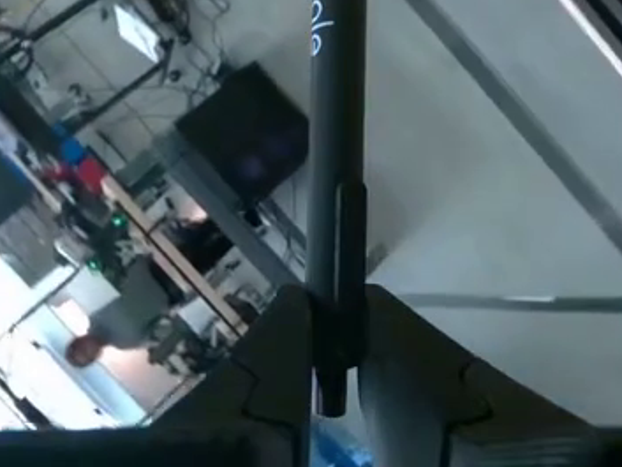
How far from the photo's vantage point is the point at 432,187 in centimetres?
219.5

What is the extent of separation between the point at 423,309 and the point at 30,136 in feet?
7.13

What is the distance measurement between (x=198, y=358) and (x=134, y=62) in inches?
69.02

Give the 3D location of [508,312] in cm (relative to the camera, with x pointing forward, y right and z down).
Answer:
(241.7, 81.3, 32.6)

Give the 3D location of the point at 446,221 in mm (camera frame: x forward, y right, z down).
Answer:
(2287, 533, -50)

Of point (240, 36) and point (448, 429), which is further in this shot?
point (240, 36)

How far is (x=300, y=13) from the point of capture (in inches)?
79.24

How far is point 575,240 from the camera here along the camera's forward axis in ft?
5.96

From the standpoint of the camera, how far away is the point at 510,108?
165.0 centimetres

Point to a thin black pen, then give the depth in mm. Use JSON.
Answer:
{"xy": [333, 152], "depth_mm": 99}

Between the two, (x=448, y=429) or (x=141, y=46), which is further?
(x=141, y=46)

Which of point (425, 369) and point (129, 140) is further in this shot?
point (129, 140)

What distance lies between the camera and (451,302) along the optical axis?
8.976 ft

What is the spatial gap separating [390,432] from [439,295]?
2773 mm

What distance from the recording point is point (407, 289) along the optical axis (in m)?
3.01

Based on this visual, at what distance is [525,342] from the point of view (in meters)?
2.48

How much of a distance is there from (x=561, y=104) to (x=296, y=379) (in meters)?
1.62

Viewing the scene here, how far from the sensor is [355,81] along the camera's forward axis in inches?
3.96
